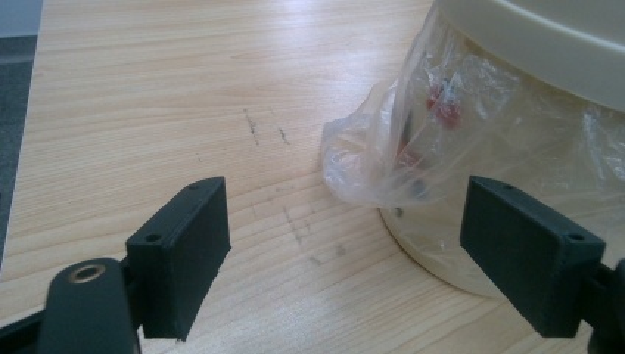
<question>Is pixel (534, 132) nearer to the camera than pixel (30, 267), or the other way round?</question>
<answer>pixel (534, 132)</answer>
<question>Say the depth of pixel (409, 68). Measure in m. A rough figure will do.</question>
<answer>0.14 metres</answer>
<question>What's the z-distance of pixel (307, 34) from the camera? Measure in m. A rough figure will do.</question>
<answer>0.36 metres</answer>
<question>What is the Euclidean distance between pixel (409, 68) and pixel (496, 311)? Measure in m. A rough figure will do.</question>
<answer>0.14 metres</answer>
